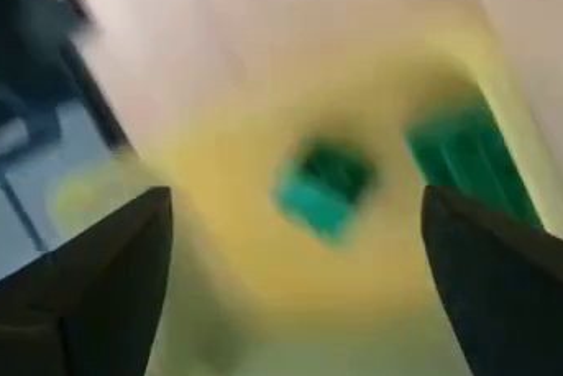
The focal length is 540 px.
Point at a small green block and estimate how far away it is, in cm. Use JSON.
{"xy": [327, 179], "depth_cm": 21.7}
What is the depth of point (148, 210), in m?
0.092
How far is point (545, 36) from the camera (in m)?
0.167
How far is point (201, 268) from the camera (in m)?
0.277
